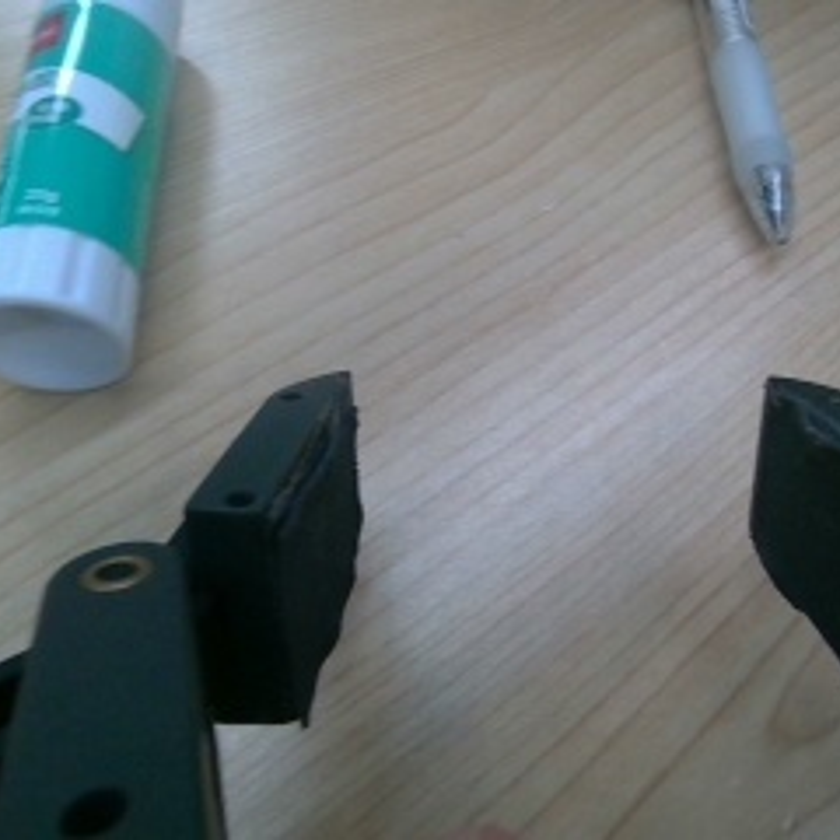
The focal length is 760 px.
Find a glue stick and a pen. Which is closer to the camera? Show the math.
Glue stick: pixel (71, 173), depth ≈ 12.0 cm
Pen: pixel (747, 106), depth ≈ 15.7 cm
Depths: 12.0 < 15.7
Closer to the camera: glue stick
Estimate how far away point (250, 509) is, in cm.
6.8
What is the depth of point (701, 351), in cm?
13.7
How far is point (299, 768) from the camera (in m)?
0.10
